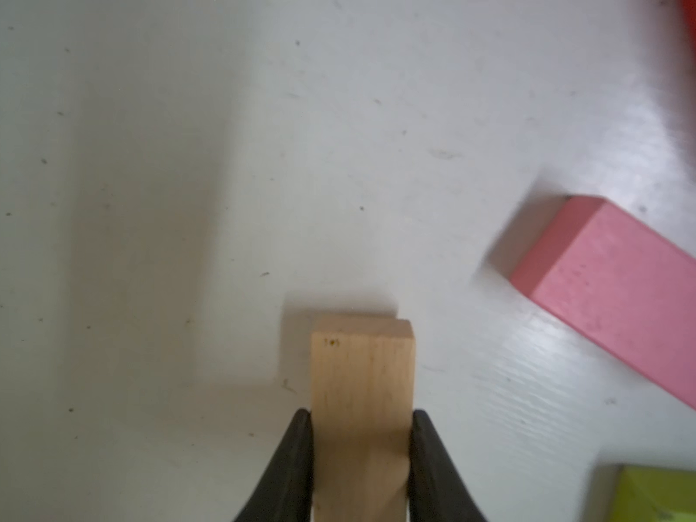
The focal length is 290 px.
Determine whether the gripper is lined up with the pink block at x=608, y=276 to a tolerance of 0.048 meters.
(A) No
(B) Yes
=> A
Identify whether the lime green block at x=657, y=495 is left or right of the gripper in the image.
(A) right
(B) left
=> A
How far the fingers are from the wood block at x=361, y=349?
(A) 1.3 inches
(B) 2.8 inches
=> A
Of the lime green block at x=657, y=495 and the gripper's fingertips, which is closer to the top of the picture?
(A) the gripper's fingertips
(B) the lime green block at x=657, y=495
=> A
